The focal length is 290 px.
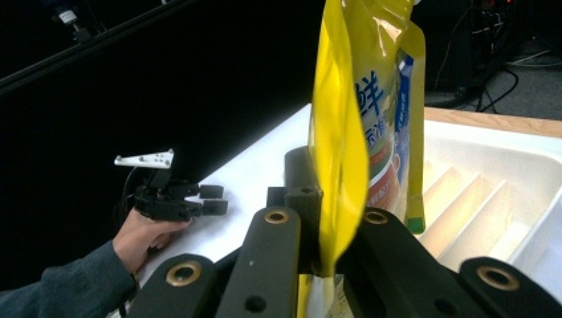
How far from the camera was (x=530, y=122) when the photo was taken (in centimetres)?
40.5

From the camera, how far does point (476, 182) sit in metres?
0.27

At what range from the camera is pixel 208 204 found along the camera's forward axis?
0.45m

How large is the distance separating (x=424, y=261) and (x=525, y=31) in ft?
7.84

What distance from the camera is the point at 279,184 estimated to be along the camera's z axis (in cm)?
49.8

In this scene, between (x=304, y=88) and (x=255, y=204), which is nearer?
(x=255, y=204)

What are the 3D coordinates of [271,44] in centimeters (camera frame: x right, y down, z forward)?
(-4.0, -48.7, 122.6)

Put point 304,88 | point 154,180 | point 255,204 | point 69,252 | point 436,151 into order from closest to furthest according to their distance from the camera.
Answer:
1. point 436,151
2. point 154,180
3. point 255,204
4. point 69,252
5. point 304,88

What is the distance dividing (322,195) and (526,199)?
10.36 inches

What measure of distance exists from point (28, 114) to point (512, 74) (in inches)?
88.35

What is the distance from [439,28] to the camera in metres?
1.51

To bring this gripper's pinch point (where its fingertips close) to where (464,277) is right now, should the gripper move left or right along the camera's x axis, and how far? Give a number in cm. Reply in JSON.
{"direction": "right", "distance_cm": 2.7}

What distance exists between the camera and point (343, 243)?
6.9 centimetres

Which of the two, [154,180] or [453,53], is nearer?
[154,180]

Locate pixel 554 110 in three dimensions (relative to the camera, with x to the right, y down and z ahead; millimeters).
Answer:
(1235, -216, 1290)

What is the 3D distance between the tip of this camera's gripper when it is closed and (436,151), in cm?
23.6

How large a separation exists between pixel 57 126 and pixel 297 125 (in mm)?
782

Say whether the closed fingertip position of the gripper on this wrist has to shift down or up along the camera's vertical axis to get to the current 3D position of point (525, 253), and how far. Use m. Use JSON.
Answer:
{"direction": "down", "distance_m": 0.057}

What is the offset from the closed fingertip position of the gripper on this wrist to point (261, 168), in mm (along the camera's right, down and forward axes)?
(-45, 14, 450)

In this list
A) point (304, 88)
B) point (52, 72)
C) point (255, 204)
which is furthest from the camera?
point (304, 88)

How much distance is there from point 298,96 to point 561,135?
1077 mm

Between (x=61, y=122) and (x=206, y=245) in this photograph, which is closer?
(x=206, y=245)

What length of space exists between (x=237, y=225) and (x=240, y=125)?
2.718ft

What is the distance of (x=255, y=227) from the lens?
0.07 metres

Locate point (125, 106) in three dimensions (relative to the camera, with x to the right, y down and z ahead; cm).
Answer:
(-53.7, -18.0, 99.3)

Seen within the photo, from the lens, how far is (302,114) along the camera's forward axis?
68.8 centimetres

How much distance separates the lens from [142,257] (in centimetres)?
43.4
